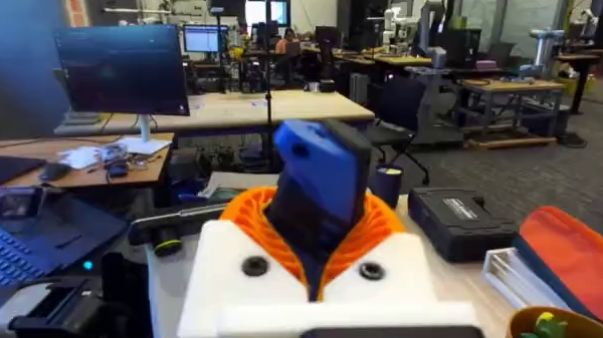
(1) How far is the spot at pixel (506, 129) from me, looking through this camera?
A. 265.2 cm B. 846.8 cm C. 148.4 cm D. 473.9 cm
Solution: D
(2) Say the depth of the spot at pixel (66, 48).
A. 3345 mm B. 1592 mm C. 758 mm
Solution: B
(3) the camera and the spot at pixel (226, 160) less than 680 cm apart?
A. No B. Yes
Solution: B
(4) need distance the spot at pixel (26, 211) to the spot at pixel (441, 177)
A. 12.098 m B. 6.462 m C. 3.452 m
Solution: C
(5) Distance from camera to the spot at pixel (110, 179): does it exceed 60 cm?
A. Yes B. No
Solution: A
